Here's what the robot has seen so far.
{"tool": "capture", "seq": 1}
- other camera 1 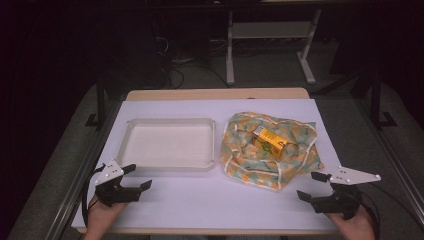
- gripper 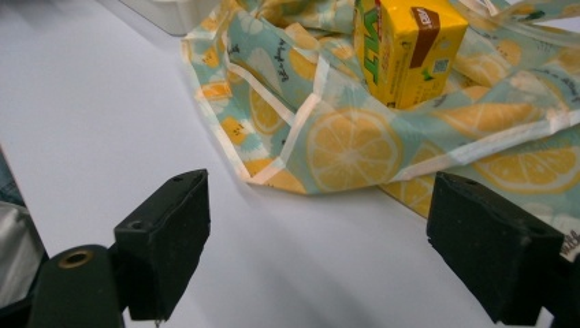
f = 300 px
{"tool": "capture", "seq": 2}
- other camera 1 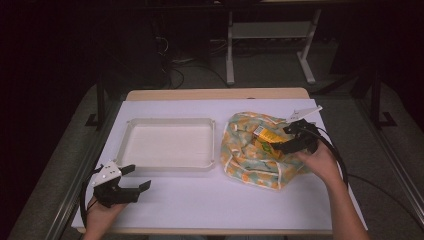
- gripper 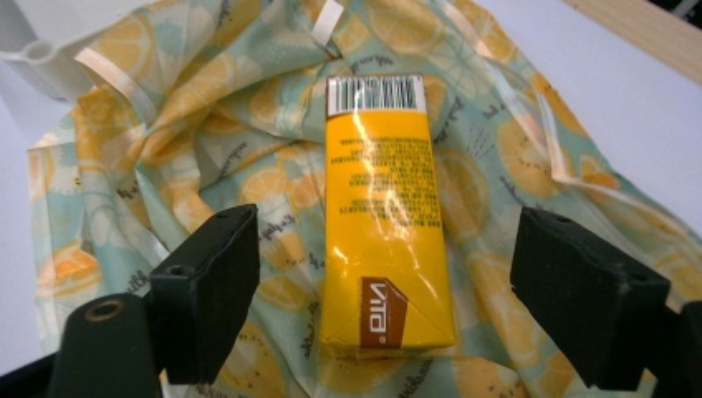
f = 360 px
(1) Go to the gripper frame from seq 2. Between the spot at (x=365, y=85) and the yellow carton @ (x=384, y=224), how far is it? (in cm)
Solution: 6 cm
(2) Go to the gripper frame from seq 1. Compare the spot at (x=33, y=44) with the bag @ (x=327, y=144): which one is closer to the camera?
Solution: The bag @ (x=327, y=144)
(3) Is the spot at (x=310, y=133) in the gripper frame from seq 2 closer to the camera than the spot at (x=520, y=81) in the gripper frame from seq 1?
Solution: Nope
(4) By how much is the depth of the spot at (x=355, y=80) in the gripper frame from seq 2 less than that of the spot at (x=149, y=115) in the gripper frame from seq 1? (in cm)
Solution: 9 cm
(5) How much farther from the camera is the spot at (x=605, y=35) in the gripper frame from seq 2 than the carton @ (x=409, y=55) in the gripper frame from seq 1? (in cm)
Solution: 8 cm
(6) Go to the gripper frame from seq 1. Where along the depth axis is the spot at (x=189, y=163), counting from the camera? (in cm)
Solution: 20 cm
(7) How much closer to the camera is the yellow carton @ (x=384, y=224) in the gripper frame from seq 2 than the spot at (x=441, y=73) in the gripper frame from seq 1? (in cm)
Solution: 7 cm
